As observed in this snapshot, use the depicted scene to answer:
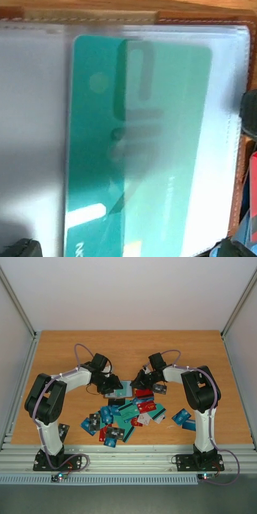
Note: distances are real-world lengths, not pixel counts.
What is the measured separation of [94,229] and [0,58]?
0.198ft

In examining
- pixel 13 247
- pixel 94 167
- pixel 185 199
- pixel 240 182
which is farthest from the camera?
pixel 240 182

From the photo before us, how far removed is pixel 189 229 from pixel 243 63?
0.070 meters

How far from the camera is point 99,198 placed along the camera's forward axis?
10.6cm

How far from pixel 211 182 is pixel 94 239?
2.16 inches

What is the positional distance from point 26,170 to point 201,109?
0.065 metres

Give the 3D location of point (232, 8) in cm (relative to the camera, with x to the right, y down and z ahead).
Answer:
(4.1, -4.7, 13.0)

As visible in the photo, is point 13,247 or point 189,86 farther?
point 189,86

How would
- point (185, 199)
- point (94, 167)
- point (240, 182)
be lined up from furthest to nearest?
point (240, 182) > point (185, 199) > point (94, 167)

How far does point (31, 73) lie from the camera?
3.53 inches

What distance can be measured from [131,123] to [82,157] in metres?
0.019

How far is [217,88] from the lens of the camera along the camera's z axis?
0.407ft

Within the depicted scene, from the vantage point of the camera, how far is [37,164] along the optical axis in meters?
0.097

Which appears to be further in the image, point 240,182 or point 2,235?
point 240,182

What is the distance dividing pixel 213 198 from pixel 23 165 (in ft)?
0.270

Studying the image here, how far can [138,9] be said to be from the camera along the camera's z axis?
0.107 meters

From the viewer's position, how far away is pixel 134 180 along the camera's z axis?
0.365ft

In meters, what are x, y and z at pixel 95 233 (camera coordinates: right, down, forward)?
(-0.011, 0.035, 0.108)

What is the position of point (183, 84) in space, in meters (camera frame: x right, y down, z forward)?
(0.019, -0.015, 0.114)

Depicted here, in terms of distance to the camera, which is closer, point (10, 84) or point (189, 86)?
point (10, 84)

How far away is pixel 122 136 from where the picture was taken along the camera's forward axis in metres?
0.106

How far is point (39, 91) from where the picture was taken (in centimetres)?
9.2

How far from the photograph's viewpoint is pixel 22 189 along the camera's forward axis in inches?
3.81
